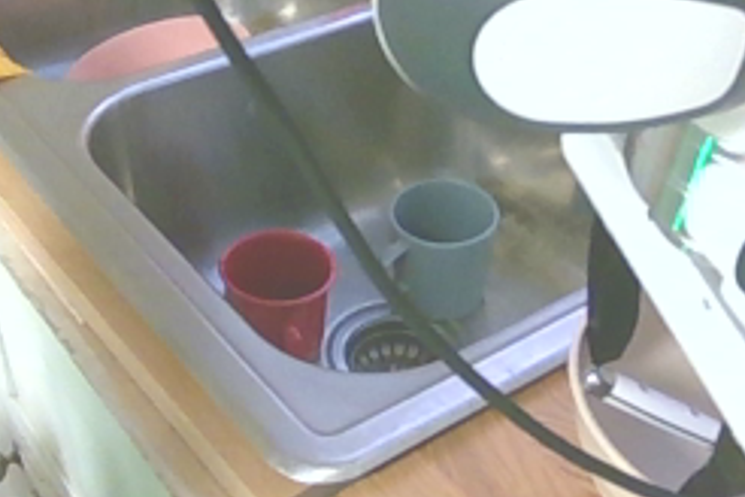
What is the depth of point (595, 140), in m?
0.494
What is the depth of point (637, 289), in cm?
53.1
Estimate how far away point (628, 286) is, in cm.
52.7
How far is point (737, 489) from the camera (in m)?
0.481
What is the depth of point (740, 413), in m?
0.423
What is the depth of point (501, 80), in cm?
31.5
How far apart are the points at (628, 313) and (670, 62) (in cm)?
25.5
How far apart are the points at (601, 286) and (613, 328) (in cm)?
2.6
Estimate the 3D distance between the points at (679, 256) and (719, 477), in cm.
9.1
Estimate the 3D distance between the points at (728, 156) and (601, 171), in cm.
12.9
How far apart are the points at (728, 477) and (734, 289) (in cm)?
10.7
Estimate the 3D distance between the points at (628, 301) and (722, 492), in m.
0.095
